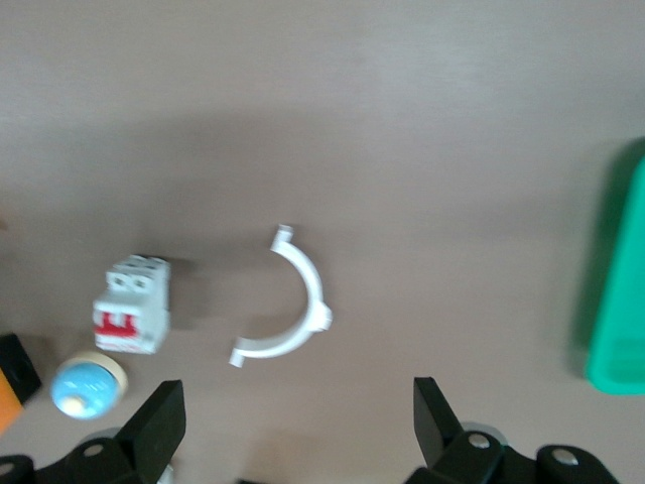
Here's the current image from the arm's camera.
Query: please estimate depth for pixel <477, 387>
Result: About 17.1 inches
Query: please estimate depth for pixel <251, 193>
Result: About 13.8 inches
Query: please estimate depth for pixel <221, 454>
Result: About 18.0 inches
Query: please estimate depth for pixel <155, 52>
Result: About 12.2 inches
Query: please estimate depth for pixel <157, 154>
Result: About 13.3 inches
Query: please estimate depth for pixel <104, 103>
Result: About 12.6 inches
